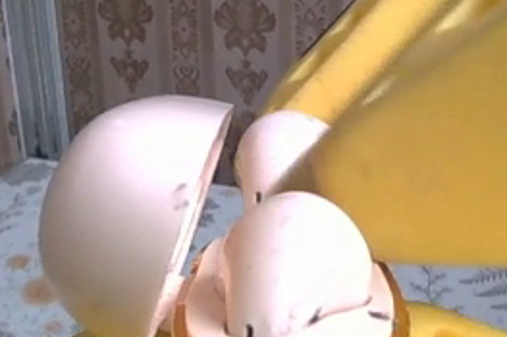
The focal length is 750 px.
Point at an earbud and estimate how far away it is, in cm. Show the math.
Location: (297, 260)
Endpoints: (220, 272), (369, 255)
Size in pixels = √((369 − 220)² + (272 − 255)²) = 150 px
Physical size ≈ 1.5 cm
Depth = focal length × physical size ÷ size in pixels = 750 × 1.5 ÷ 150 = 7.5 cm
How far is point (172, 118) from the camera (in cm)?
8.8
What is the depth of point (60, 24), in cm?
86.2
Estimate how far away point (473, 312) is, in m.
0.56
